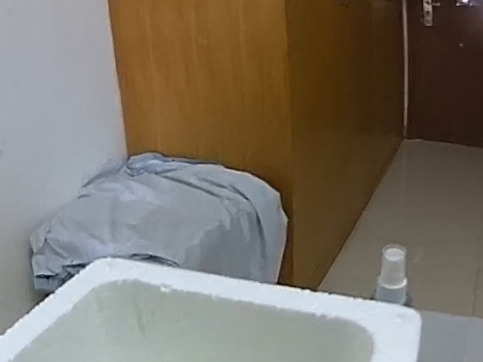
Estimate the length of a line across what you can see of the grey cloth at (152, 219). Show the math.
Physical size ≈ 67.9 cm
Edges: (44, 224), (284, 214)
Size in the image = √((284 − 44)² + (224 − 214)²) = 240 px
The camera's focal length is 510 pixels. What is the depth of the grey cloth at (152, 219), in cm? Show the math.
Depth = focal length × physical size / size in the image = 510 × 67.9 / 240 = 144.3 cm
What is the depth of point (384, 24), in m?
2.561
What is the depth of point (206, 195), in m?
1.391
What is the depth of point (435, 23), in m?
3.066
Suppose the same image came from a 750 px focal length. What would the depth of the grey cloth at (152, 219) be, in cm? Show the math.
Depth = focal length × physical size / size in the image = 750 × 67.9 / 240 = 212.2 cm
